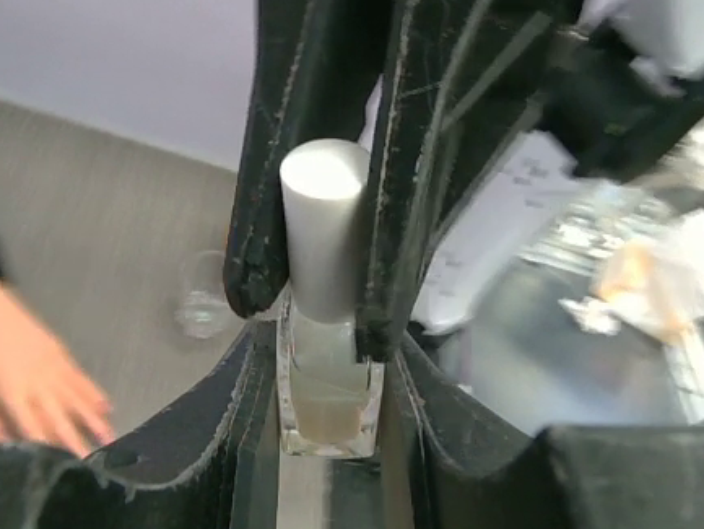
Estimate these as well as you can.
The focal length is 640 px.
**Question:** what is distance of the spot at <7, 116> to the camera
**Answer:** 71.9 cm

**Question:** Okay, the spot at <644, 349> versus the spot at <223, 13>: which one's closer to the camera?
**Answer:** the spot at <223, 13>

**Question:** Range to the spot at <54, 93>?
**Answer:** 75.5 cm

